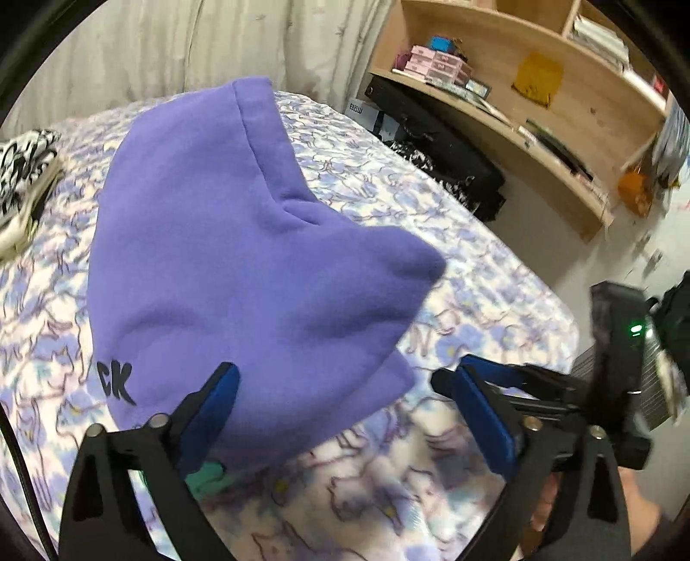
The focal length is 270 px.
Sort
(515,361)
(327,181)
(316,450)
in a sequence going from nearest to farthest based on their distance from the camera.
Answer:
(316,450), (515,361), (327,181)

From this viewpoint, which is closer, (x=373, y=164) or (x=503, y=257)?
(x=503, y=257)

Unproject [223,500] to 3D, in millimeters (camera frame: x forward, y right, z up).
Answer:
(142, -92, -160)

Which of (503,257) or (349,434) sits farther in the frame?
(503,257)

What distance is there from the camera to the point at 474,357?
21.0cm

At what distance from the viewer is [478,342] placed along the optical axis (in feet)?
1.047

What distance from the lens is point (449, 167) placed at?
35.12 inches

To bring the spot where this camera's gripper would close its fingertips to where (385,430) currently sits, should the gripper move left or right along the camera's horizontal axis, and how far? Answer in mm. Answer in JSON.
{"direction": "right", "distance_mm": 39}

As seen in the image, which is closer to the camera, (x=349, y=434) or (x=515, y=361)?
(x=349, y=434)

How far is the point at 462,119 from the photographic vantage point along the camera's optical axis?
88.0 centimetres

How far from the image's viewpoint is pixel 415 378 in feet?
0.894

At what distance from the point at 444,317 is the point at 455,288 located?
2.87 inches

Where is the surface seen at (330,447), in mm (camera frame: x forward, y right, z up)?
(201, -11, -133)

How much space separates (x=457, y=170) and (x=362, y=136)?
0.398 metres

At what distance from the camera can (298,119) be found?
691 mm

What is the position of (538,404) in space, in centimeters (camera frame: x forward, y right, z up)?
(11.7, 11.7, -6.7)

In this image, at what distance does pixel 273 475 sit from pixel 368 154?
0.717 m

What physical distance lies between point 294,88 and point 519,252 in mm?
1350

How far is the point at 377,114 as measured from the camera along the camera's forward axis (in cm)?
107.2

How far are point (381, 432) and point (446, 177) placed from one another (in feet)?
3.209

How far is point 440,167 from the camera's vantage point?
92.9 cm

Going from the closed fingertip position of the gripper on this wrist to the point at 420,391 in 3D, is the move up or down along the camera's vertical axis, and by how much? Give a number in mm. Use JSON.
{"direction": "down", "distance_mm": 71}

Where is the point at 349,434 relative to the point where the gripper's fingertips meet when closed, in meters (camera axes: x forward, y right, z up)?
(0.083, 0.006, -0.092)

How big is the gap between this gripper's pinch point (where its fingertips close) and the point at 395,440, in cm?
13.9

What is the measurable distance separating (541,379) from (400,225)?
14.33 inches

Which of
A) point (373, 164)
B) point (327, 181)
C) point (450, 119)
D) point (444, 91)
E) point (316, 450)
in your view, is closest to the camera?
point (316, 450)

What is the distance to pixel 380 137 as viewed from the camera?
43.76 inches
